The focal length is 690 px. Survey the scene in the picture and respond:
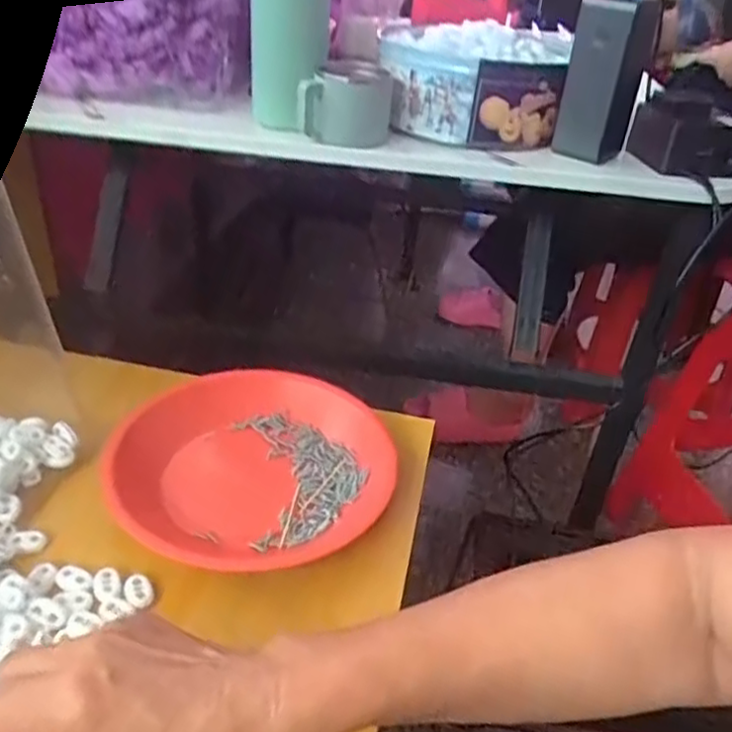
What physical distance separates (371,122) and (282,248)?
3.506ft

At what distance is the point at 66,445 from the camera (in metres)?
0.485

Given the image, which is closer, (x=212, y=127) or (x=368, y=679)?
(x=368, y=679)

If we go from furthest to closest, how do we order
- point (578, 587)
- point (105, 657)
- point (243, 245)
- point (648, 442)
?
point (243, 245)
point (648, 442)
point (578, 587)
point (105, 657)

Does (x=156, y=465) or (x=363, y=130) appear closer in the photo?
(x=156, y=465)

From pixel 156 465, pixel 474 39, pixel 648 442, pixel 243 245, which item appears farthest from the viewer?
pixel 243 245

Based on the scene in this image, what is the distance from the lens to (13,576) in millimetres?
397

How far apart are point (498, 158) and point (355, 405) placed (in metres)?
0.258

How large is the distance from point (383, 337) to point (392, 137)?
1221 millimetres

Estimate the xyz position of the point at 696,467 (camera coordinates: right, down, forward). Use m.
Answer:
(0.601, 0.184, 1.260)

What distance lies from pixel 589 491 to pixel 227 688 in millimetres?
1143

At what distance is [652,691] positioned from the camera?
0.331 metres

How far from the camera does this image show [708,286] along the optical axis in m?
1.225

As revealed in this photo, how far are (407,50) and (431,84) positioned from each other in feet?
0.151

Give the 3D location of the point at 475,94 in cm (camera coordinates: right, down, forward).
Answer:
(9.7, -24.1, 61.5)

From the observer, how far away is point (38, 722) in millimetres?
281

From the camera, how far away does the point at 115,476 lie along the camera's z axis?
0.445 meters

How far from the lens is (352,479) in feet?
1.617

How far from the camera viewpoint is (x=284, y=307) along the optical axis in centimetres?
185.1

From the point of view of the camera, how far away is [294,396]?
55.0 cm

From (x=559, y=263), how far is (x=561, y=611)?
3.002ft

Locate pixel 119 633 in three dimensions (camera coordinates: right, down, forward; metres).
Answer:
(-0.111, 0.121, 0.313)

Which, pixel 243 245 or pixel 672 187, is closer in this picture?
pixel 672 187
